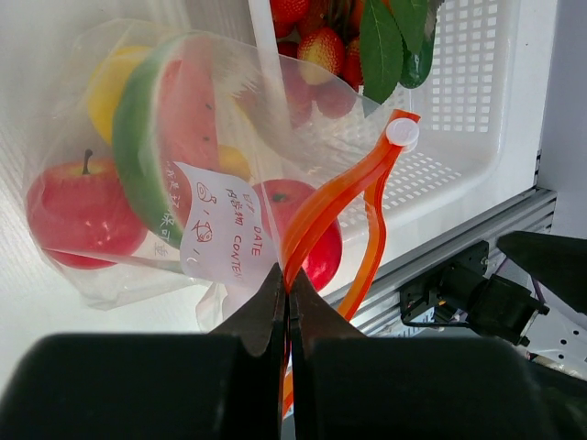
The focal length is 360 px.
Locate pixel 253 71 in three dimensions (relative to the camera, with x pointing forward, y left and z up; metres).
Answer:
(0.239, 0.028, 0.102)

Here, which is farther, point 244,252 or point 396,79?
point 396,79

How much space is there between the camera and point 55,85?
265 millimetres

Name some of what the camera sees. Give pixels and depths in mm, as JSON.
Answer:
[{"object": "zipper", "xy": [335, 194], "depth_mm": 128}]

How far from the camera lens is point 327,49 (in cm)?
25.5

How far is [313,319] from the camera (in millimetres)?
86

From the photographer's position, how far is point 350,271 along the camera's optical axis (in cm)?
47.8

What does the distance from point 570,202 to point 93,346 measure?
2.770 feet

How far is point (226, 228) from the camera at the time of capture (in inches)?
6.90

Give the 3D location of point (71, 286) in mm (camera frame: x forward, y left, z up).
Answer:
(318, 200, -57)

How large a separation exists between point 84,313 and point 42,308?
34mm

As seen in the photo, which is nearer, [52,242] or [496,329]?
[52,242]

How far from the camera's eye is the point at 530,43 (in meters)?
0.510

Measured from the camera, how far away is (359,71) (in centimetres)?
26.5

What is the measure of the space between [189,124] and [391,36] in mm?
155

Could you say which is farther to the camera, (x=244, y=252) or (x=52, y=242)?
(x=52, y=242)

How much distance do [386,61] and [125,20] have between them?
0.201 meters

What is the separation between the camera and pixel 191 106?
0.215 m
